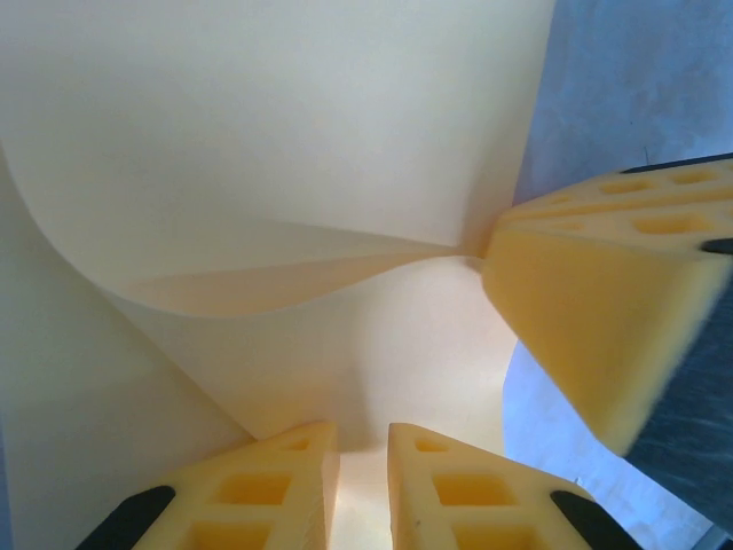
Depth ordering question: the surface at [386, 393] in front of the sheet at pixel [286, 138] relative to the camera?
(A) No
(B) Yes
(A) No
